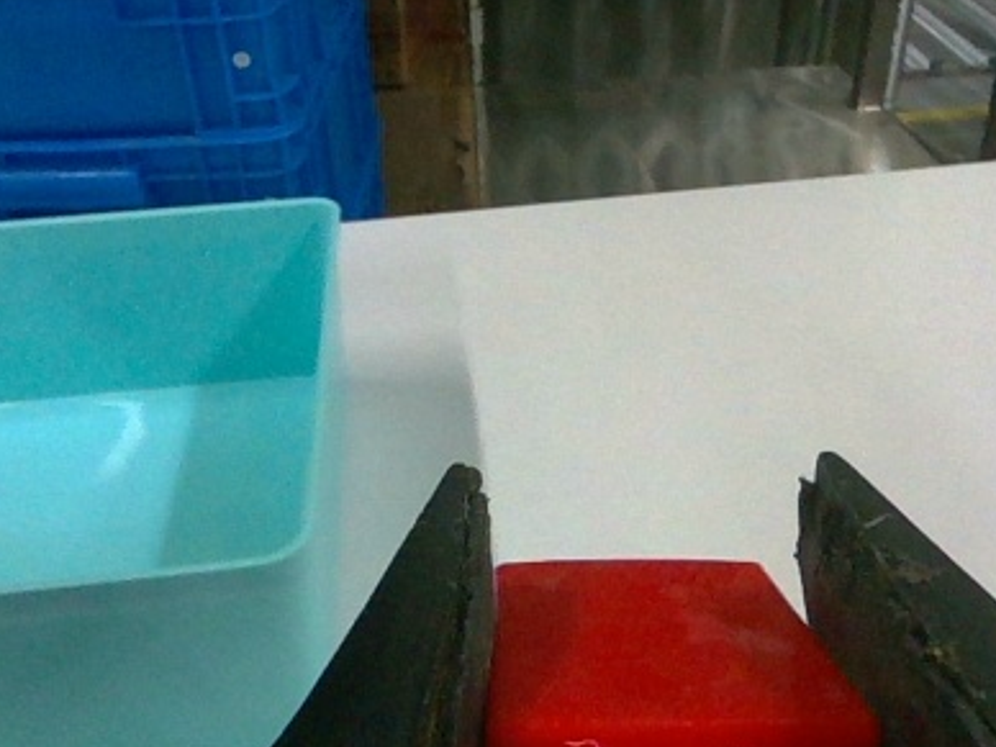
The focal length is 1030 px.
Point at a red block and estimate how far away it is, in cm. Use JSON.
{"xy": [678, 712], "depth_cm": 7.8}
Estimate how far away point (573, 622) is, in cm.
9.0
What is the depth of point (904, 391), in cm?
54.2
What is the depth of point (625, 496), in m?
0.47
